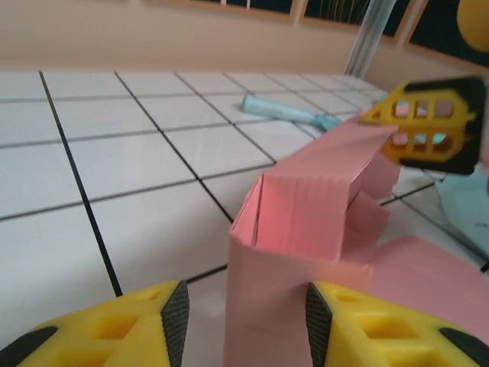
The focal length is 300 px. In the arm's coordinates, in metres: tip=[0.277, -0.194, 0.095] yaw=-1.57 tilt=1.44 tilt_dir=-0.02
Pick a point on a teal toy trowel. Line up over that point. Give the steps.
Teal toy trowel: at (255, 106)
Going straight down, the gripper lands at: (244, 305)
Gap right in the image ~ 0.027 m
Gap up in the image ~ 0.365 m
Image right, in the arm's axes = (cos(yaw), sin(yaw)) = (cos(-1.57), sin(-1.57)) = (0.001, -1.000)
Image up, in the arm's axes = (-sin(yaw), cos(yaw)) = (1.000, 0.001)
Move = gap right * image right + gap up * image up = 0.027 * (0.001, -1.000) + 0.365 * (1.000, 0.001) = (0.365, -0.027) m
New position = tip + move = (0.277, -0.194) + (0.365, -0.027) = (0.642, -0.221) m
Distance to move = sqrt(0.365**2 + (-0.027)**2) = 0.366 m
Already lined up (within 0.02 m)? 0.366 >= 0.02, so no
